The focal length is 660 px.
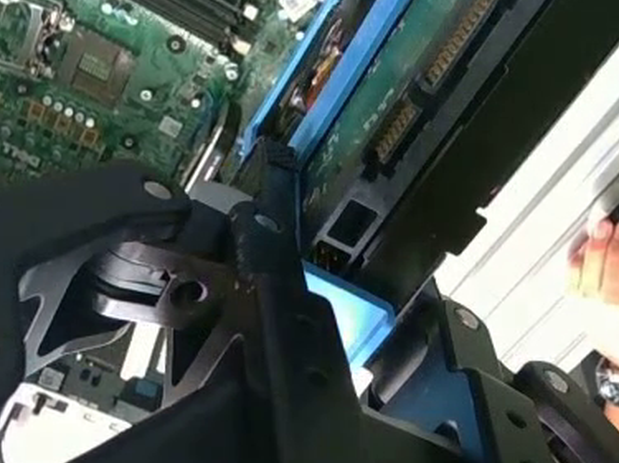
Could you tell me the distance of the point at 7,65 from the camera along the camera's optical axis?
401mm

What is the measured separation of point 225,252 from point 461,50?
0.053 metres

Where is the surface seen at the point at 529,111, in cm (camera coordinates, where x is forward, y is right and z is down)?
(11.2, 3.7, -2.0)

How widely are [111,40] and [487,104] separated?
0.339 meters

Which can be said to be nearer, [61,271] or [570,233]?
[61,271]

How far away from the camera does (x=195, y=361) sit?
0.334 feet

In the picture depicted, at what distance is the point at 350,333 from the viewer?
128mm

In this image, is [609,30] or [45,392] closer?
[609,30]

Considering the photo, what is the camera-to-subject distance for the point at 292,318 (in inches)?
3.53

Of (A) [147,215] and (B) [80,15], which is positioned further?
(B) [80,15]

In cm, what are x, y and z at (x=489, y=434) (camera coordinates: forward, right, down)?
(8.9, 2.4, 2.8)

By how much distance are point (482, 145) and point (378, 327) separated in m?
0.039

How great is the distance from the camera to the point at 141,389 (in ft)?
1.242

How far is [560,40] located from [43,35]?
361mm

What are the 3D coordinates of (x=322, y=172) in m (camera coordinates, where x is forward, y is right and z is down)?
(0.139, 0.003, -0.012)

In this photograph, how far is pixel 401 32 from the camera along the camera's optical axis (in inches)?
5.19

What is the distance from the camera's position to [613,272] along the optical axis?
1.482 ft

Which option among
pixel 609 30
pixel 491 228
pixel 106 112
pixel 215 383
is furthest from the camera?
pixel 491 228

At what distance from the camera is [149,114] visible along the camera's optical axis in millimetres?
426

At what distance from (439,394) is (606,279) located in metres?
0.392

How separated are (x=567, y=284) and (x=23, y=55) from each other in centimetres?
41.0

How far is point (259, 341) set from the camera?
3.33 inches

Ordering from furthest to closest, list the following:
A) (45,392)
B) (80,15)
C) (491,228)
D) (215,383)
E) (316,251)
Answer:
1. (491,228)
2. (80,15)
3. (45,392)
4. (316,251)
5. (215,383)
